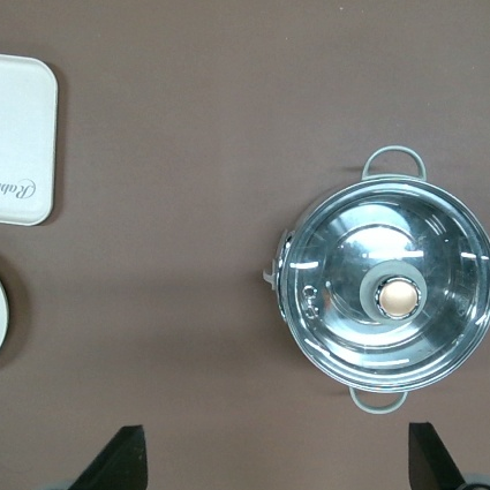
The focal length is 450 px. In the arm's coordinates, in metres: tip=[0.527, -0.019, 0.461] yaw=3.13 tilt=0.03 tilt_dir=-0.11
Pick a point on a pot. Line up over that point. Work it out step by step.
Pot: pixel (382, 278)
Where the gripper would land: (303, 286)
Gap right in the image: about 0.083 m
Gap up in the image: about 0.016 m
Image right, in the arm's axes = (cos(yaw), sin(yaw)) = (cos(3.13), sin(3.13)) = (-1.000, 0.012)
Image up, in the arm's axes = (-sin(yaw), cos(yaw)) = (-0.012, -1.000)
Move = gap right * image right + gap up * image up = 0.083 * (-1.000, 0.012) + 0.016 * (-0.012, -1.000) = (-0.083, -0.015) m
Goal = tip + move = (0.527, -0.019) + (-0.083, -0.015) = (0.444, -0.034) m
Distance to move = sqrt((-0.083)^2 + (-0.015)^2) = 0.084 m
Lined up to begin with (within 0.02 m)? 0.084 >= 0.02, so no
